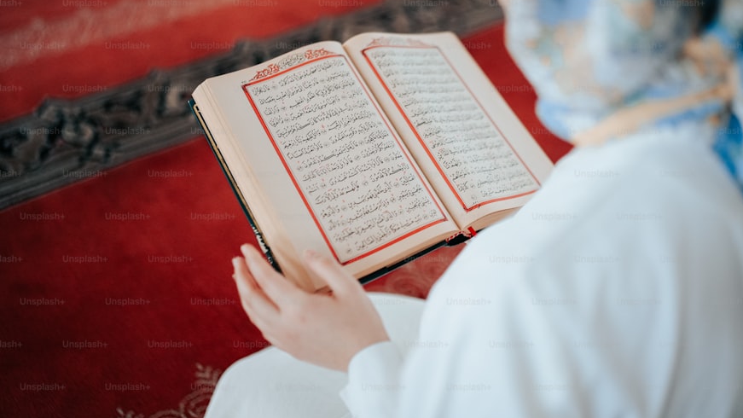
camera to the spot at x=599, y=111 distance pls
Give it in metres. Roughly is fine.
0.46 m.
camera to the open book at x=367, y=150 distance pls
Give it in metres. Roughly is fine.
0.62 m.
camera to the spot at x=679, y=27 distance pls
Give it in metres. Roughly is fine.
0.43 m.
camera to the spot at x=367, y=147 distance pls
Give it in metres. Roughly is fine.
0.62 m.
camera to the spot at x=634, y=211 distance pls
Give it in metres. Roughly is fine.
0.43 m.
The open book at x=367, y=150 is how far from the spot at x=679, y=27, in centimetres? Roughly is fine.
27 cm.
